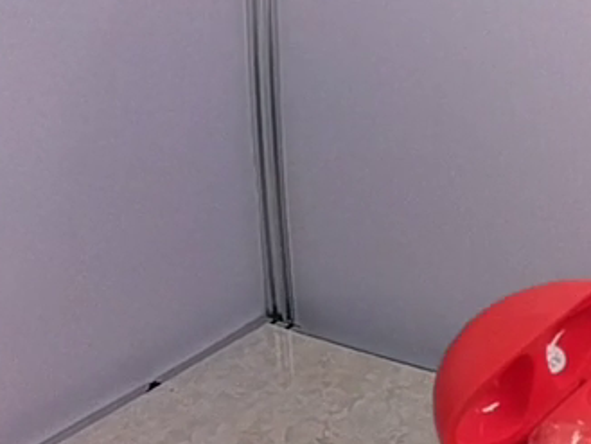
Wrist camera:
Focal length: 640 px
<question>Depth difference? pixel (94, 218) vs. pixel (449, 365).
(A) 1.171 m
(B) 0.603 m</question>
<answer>B</answer>
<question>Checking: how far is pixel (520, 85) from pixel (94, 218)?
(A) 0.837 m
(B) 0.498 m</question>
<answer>B</answer>
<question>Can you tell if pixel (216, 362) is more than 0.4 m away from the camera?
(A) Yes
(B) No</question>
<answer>A</answer>
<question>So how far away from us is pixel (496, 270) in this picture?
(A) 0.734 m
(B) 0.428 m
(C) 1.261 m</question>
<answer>A</answer>
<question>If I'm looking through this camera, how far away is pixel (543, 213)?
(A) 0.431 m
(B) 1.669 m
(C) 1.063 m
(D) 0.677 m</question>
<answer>D</answer>
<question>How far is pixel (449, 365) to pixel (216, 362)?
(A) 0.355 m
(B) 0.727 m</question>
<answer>B</answer>
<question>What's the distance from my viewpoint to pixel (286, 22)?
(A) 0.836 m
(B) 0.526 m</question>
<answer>A</answer>
